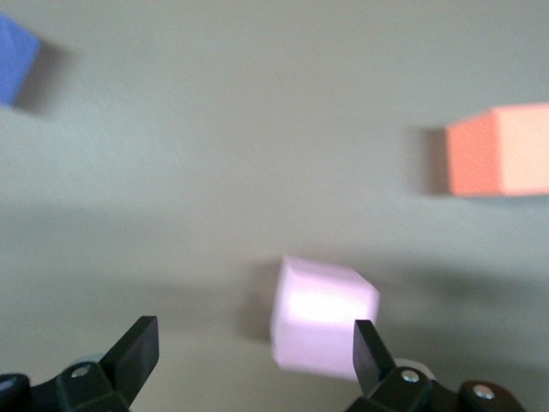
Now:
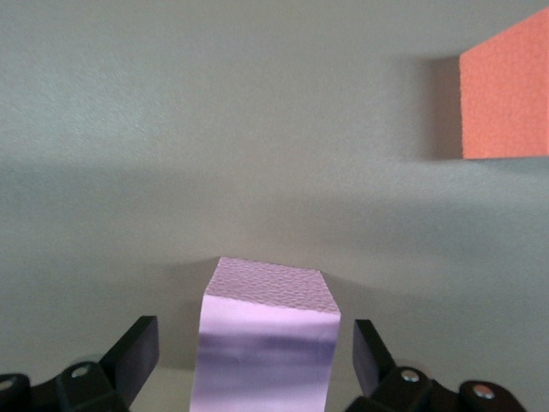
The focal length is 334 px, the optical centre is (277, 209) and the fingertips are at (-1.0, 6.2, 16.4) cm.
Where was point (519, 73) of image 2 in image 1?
[483, 145]
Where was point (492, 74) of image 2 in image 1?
[468, 143]
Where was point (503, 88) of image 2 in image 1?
[476, 154]
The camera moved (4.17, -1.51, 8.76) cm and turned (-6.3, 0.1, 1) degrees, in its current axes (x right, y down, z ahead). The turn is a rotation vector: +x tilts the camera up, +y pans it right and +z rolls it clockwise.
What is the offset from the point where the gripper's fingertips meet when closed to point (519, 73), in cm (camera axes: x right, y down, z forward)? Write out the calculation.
In image 1: (483, 145)
Lens distortion: small
Without the rotation = (483, 145) rotated by (6.3, -0.1, -1) degrees = (487, 102)
Shift in x = 487 - 519 = -32 px
Pixels from centre = 487 - 277 = 210 px
Depth = (focal length * move right - pixels from centre * move ahead) / shift = (334 * 4.17 - 210 * 8.76) / (-32) = (1392.78 - 1839.6) / (-32) = -446.82 / (-32) = 14.0 cm
Right of the camera ≈ 10.3 cm
Down from the camera ≈ -5.8 cm
From the fingertips = (right, down, depth) - fingertips = (10.3, -5.8, 14.0) - (-1.0, 6.2, 16.4) = (11.3, -12.0, -2.4) cm
Between the fingers? no
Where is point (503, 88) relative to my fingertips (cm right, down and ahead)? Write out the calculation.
In image 1: (476, 154)
Lens distortion: small
Without the rotation = (476, 154) rotated by (6.3, -0.1, -1) degrees = (479, 112)
Shift in x = 479 - 503 = -24 px
Pixels from centre = 479 - 277 = 202 px
Depth = (focal length * move right - pixels from centre * move ahead) / shift = (334 * 4.17 - 202 * 8.76) / (-24) = (1392.78 - 1769.52) / (-24) = -376.74 / (-24) = 15.7 cm
Right of the camera ≈ 10.8 cm
Down from the camera ≈ -5.8 cm
From the fingertips = (right, down, depth) - fingertips = (10.8, -5.8, 15.7) - (-1.0, 6.2, 16.4) = (11.8, -12.0, -0.7) cm
Between the fingers? no
